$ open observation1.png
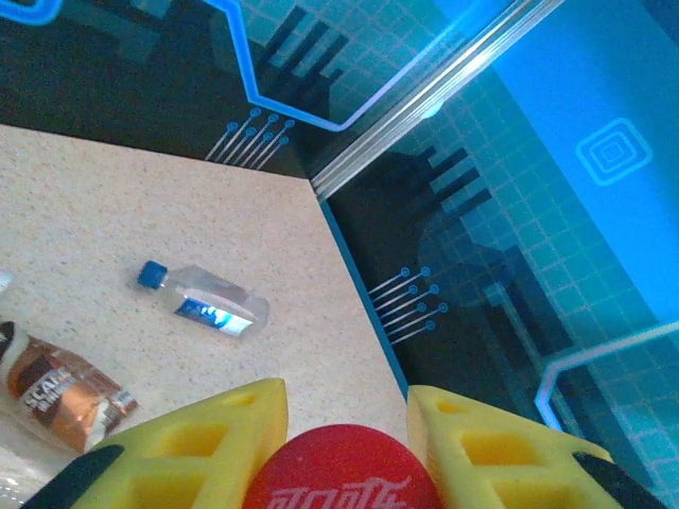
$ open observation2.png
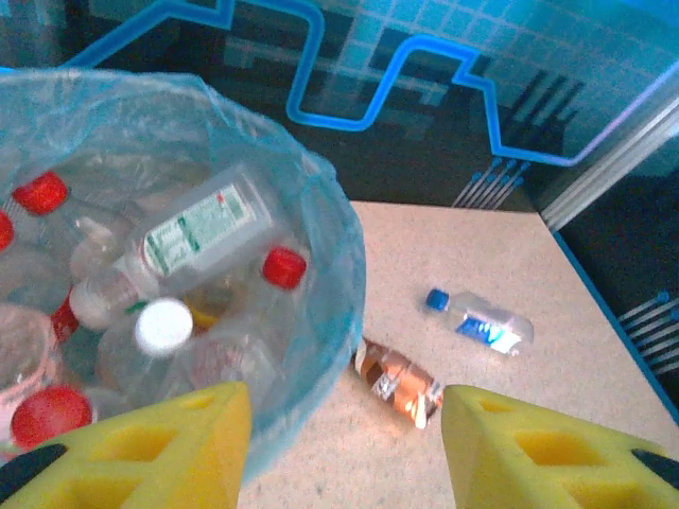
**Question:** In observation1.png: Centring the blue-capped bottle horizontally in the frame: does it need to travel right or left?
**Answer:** right

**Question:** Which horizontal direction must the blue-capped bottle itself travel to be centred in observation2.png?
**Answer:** left

